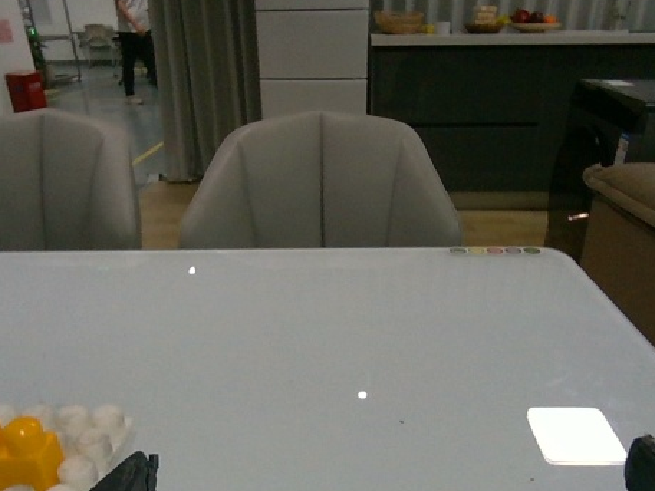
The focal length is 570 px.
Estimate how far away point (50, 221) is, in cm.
108.5
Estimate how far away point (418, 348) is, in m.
0.64
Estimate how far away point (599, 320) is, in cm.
69.1
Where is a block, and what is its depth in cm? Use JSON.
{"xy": [10, 457], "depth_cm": 41.4}
